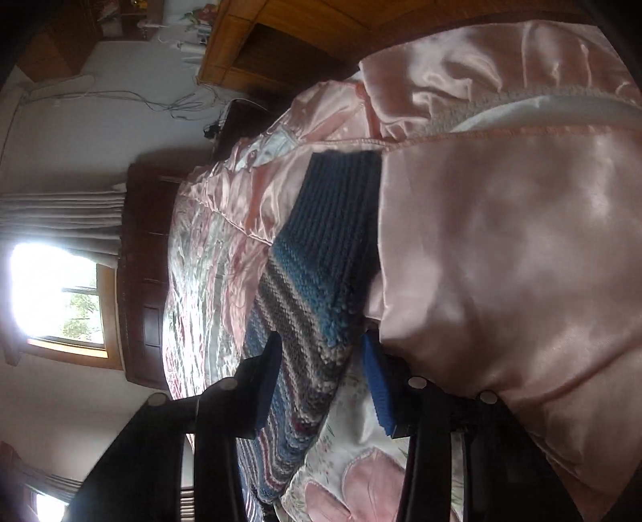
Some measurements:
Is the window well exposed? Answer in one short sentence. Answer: No, its bright part is blown out to white.
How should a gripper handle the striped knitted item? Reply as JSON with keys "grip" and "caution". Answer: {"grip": "pinch a fold of the knit gently", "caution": "avoid snagging or stretching the yarn"}
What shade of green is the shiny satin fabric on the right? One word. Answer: Pink
Farther one, the spot at pixel [246, 237] or the spot at pixel [188, 140]? Answer: The spot at pixel [188, 140]
Which of the two, the spot at [337, 209] or the spot at pixel [160, 264], is further from the camera? Answer: The spot at pixel [160, 264]
